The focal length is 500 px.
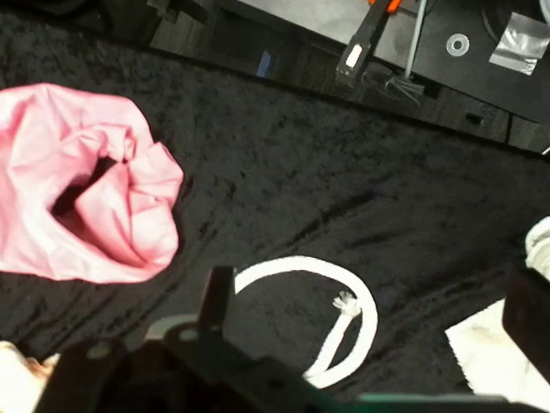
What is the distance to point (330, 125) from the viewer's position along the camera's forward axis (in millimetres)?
483

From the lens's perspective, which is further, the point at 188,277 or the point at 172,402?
the point at 188,277

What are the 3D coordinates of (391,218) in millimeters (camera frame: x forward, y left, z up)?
(489, -113, -12)

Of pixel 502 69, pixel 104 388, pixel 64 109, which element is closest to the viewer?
pixel 104 388

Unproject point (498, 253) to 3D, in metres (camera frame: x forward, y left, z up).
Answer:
(0.479, -0.212, -0.045)

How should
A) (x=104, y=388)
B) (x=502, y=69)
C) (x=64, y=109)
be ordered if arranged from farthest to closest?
(x=64, y=109)
(x=502, y=69)
(x=104, y=388)

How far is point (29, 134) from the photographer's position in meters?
0.506

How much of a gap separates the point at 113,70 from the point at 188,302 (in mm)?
252

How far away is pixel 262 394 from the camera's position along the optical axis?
8.8 cm

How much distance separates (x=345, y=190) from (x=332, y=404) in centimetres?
41.3

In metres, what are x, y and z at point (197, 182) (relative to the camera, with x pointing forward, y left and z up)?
(0.516, 0.079, 0.024)

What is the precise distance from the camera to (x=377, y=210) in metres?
0.491

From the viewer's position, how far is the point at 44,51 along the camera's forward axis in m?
0.522

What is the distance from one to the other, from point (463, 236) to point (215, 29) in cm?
108.5

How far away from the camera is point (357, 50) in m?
0.435

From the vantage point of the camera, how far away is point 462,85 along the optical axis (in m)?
0.465

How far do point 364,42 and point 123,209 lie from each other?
10.83 inches

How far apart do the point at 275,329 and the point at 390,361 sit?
0.406ft

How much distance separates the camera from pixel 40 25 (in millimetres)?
519

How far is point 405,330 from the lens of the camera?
508 mm

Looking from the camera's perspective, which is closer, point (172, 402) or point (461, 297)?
point (172, 402)

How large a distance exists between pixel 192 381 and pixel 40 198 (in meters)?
0.411
